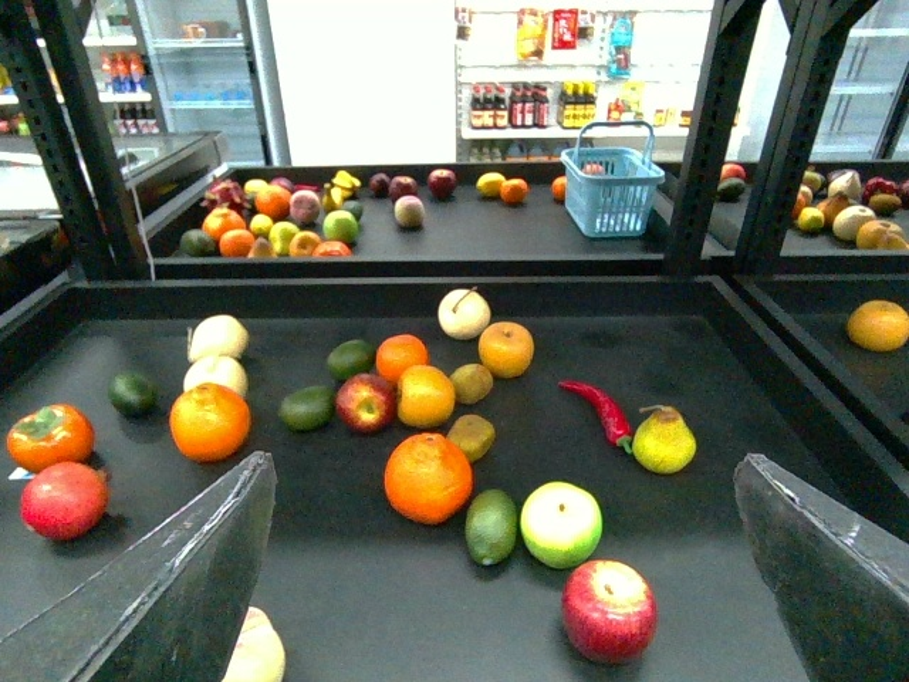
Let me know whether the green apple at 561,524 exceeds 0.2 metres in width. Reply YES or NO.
NO
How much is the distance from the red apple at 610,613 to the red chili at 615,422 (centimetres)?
31.6 centimetres
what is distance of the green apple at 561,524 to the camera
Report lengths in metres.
0.560 metres
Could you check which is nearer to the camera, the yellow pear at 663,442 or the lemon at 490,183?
the yellow pear
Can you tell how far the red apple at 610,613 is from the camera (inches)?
18.6 inches
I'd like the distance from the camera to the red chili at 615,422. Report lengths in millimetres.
750 millimetres
